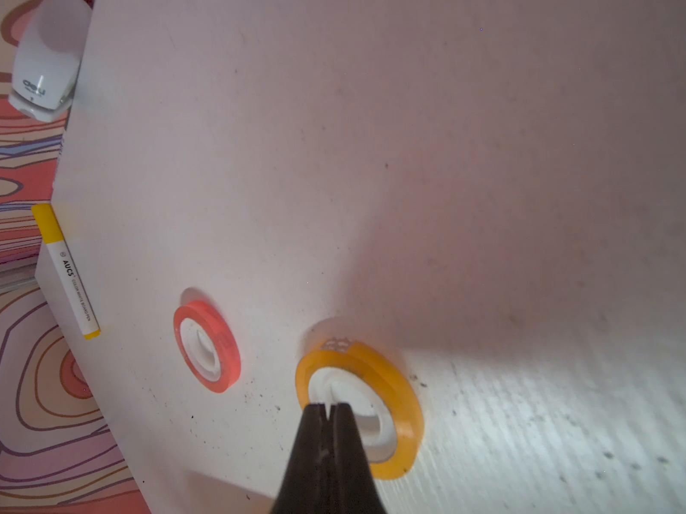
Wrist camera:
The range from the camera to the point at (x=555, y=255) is 7.0 cm.
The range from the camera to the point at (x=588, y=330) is 7.1 cm.
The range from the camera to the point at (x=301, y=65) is 9.3 cm.
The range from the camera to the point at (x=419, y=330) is 9.6 cm.
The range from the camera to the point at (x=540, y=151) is 6.7 cm.
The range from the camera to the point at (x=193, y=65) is 12.1 cm.
